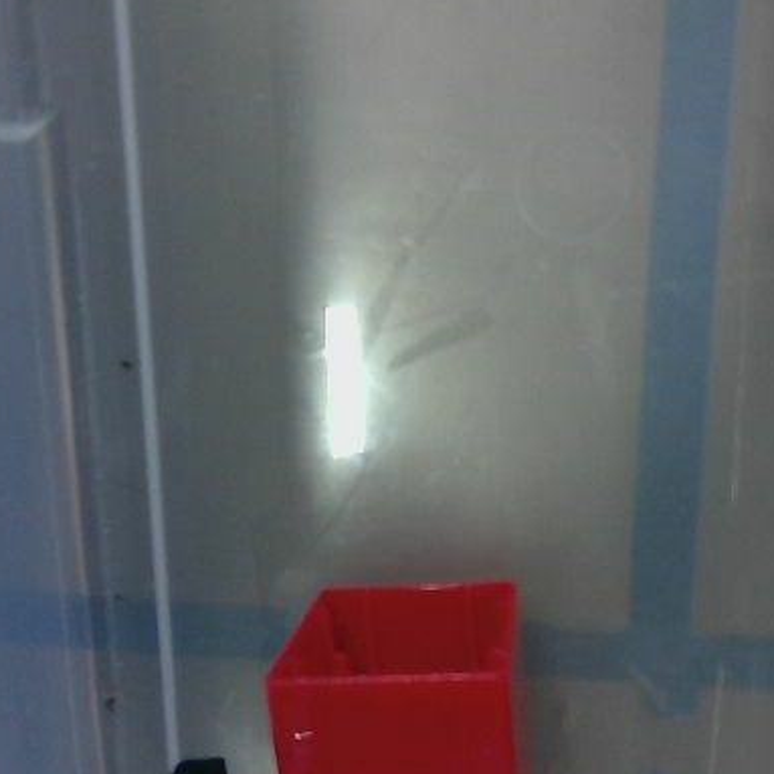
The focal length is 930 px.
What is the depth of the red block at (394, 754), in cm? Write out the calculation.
Real size ≈ 3.0 cm
Edges: (277, 758), (517, 751)
Size in the image = √((517 − 277)² + (758 − 751)²) = 240 px
Distance from the camera = focal length × real size ÷ size in the image = 930 × 3.0 ÷ 240 = 11.6 cm
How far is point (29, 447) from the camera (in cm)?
14.6
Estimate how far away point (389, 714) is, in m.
0.117
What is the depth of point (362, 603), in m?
0.143
